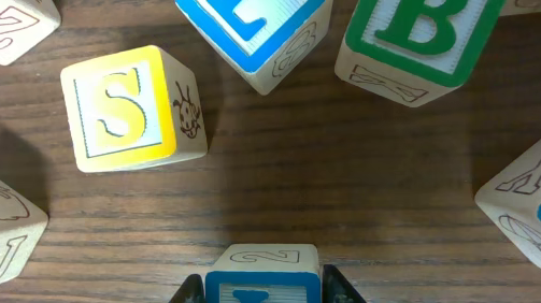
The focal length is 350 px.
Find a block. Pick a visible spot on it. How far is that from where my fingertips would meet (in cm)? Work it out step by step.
Where the fingertips would meet: pixel (252, 302), depth ≈ 9.5 cm
Block: pixel (131, 96), depth ≈ 9.3 cm
Ahead = object depth - fingertip depth = 9.3 - 9.5 = -0.2 cm
Right of the fingertips ≈ -3.2 cm
Down from the fingertips ≈ -5.6 cm
Straight-line distance = √(ahead² + right² + down²) = √((-0.2)² + (-3.2)² + (-5.6)²) = 6.5 cm
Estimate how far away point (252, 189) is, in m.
0.119
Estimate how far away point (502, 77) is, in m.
0.106
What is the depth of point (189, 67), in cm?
12.1
